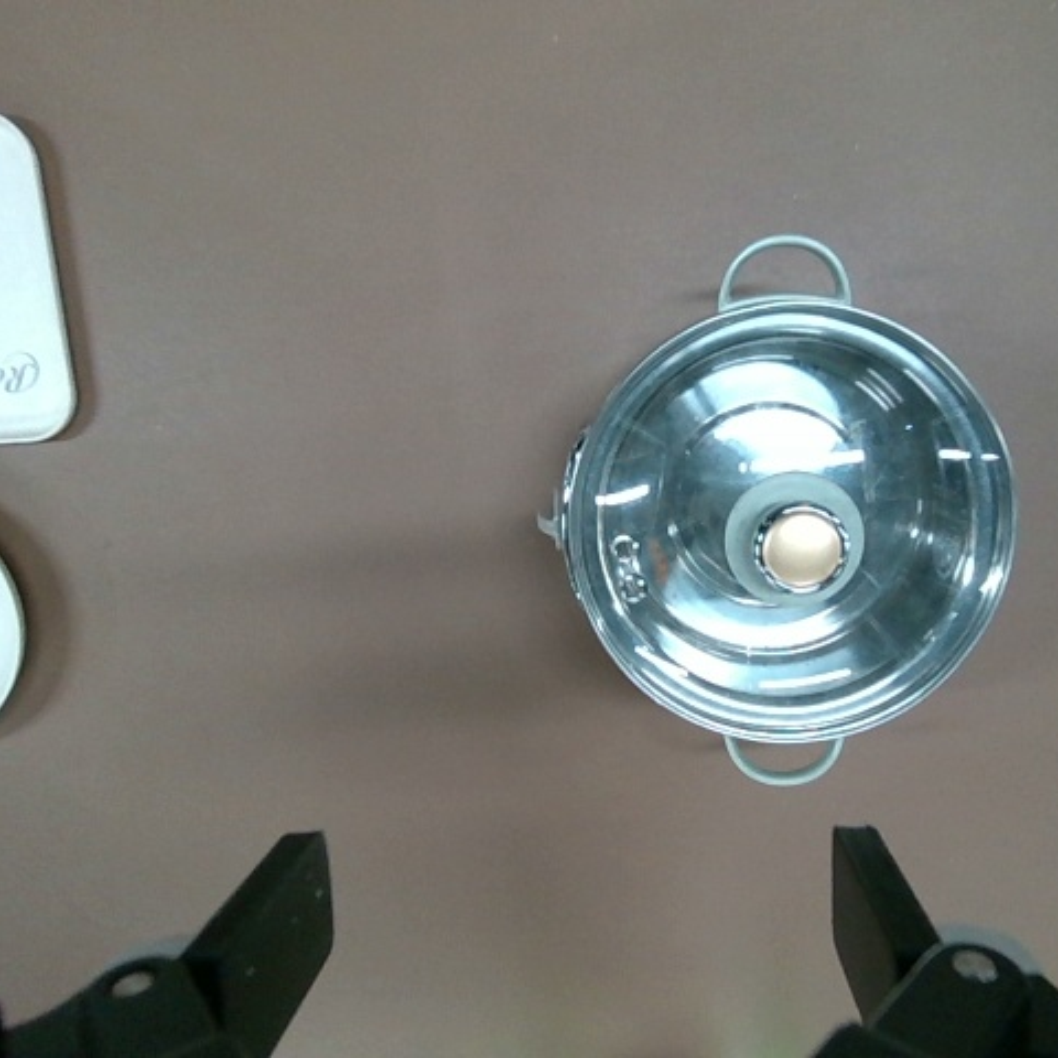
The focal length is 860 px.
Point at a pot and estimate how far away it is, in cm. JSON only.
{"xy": [781, 523], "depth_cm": 41.2}
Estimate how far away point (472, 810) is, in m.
0.634
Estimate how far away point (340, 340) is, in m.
0.585
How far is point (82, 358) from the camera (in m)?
0.595
